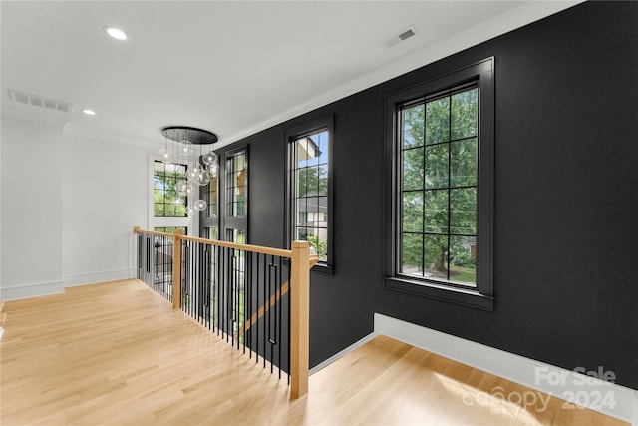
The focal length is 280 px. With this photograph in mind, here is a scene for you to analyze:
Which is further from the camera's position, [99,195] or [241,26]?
[99,195]

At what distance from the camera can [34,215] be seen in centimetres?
404

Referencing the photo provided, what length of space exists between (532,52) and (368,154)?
4.92ft

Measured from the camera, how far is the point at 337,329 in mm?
3242

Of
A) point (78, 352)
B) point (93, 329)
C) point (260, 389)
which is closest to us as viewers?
point (260, 389)

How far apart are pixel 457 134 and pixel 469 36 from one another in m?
0.77

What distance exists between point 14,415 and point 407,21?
3756mm

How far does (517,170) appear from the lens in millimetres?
2051

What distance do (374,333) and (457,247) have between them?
1191 mm

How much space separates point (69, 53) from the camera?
2.52 m

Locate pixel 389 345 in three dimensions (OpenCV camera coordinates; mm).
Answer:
(646, 1219, 2555)

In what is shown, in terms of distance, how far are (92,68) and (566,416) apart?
15.6 feet

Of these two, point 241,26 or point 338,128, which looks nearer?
point 241,26

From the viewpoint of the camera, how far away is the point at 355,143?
3.10 meters

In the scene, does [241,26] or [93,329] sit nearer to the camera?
[241,26]

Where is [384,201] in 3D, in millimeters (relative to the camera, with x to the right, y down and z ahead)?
(655, -120, 2787)

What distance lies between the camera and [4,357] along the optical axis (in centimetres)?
234

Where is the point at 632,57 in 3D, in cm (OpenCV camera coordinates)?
(186, -92, 165)

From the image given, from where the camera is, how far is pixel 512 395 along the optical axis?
1874 mm

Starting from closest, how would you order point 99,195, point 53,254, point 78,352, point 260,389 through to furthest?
point 260,389, point 78,352, point 53,254, point 99,195

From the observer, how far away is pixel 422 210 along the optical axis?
2.63 meters

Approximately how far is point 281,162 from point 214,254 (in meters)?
2.70

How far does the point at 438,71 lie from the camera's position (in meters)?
2.48
